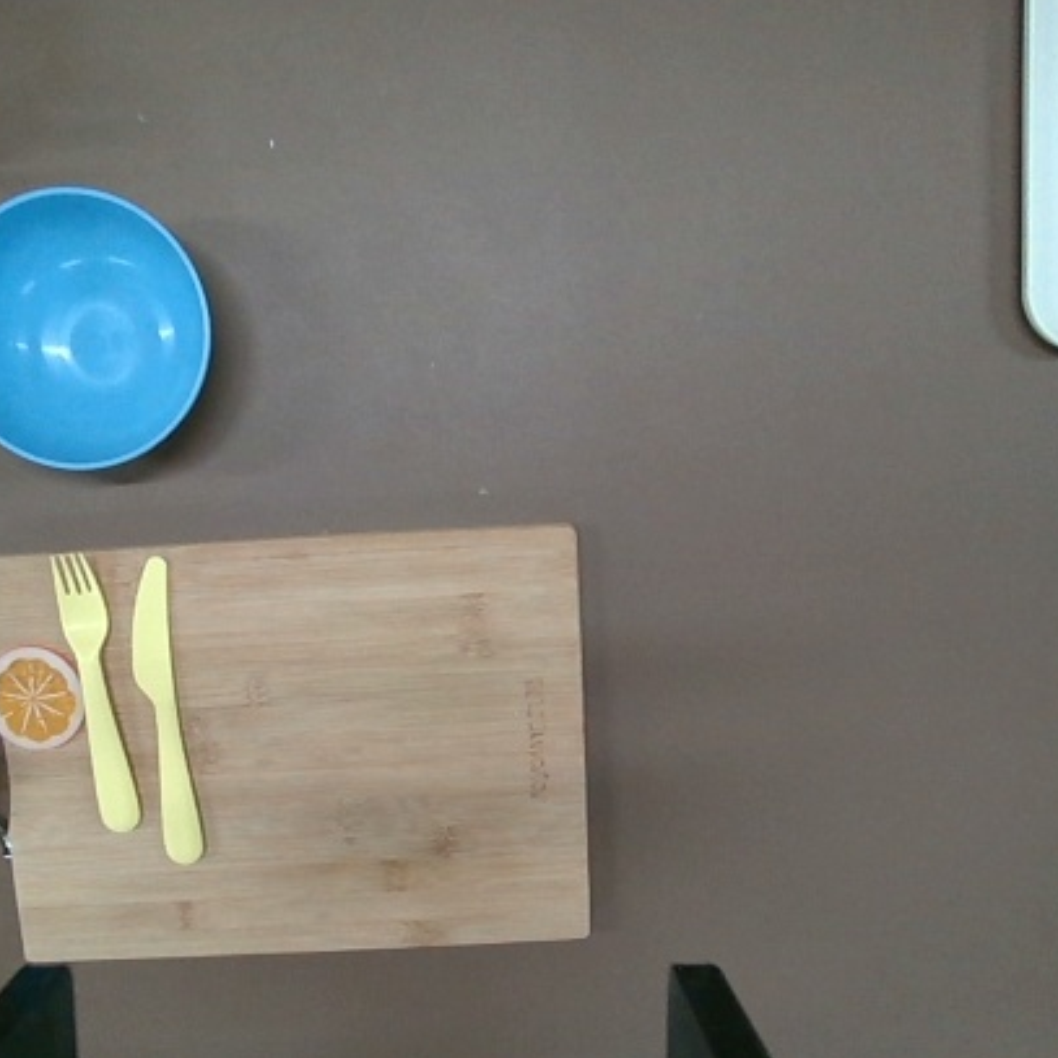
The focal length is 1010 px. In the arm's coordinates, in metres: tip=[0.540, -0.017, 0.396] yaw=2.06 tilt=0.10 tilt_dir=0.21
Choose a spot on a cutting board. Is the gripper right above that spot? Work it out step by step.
Cutting board: pixel (380, 684)
Spot straight below the gripper: (437, 590)
Error right in the image ≈ -0.032 m
Error up in the image ≈ -0.052 m
Image right, in the arm's axes = (cos(yaw), sin(yaw)) = (cos(2.06), sin(2.06)) = (-0.470, 0.883)
Image up, in the arm's axes = (-sin(yaw), cos(yaw)) = (-0.883, -0.470)
Move = error right · image right + error up · image up = -0.032 · (-0.470, 0.883) + (-0.052) · (-0.883, -0.470) = (0.061, -0.004) m
Target = tip + move = (0.540, -0.017) + (0.061, -0.004) = (0.601, -0.021) m
Length of the move = √(0.061² + (-0.004)²) = 0.061 m
Lined up (within 0.02 m)? 0.061 ≥ 0.02, so no
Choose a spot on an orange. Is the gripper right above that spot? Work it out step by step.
Orange: pixel (32, 687)
Spot straight below the gripper: (437, 590)
Error right in the image ≈ -0.225 m
Error up in the image ≈ -0.049 m
Image right, in the arm's axes = (cos(yaw), sin(yaw)) = (cos(2.06), sin(2.06)) = (-0.470, 0.883)
Image up, in the arm's axes = (-sin(yaw), cos(yaw)) = (-0.883, -0.470)
Move = error right · image right + error up · image up = -0.225 · (-0.470, 0.883) + (-0.049) · (-0.883, -0.470) = (0.149, -0.176) m
Target = tip + move = (0.540, -0.017) + (0.149, -0.176) = (0.689, -0.193) m
Length of the move = √(0.149² + (-0.176)²) = 0.231 m
Lined up (within 0.02 m)? 0.231 ≥ 0.02, so no
